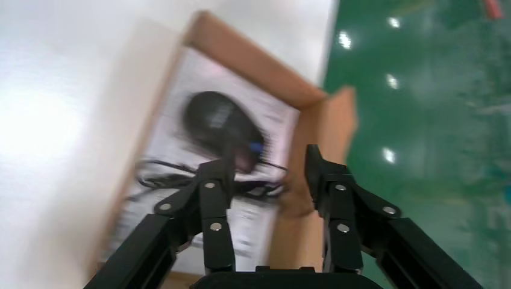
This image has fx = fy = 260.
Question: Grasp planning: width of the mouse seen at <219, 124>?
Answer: 0.065 meters

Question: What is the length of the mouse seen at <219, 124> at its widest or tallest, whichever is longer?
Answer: 0.106 meters

